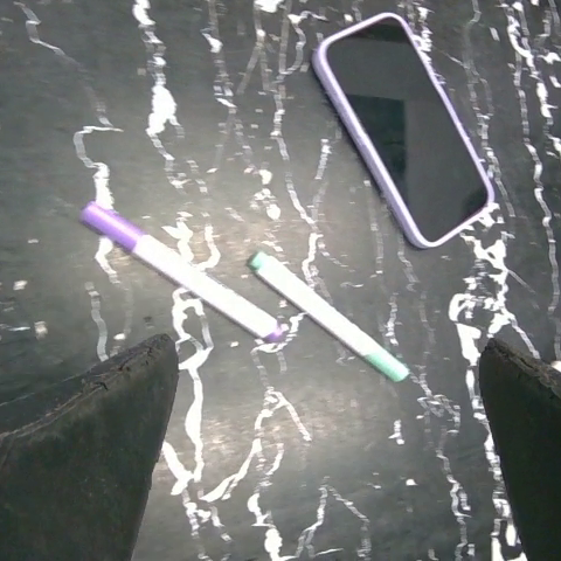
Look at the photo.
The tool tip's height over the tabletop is 5.9 inches.
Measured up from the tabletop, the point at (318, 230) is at 0.0 inches.
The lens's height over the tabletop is 11.4 inches.
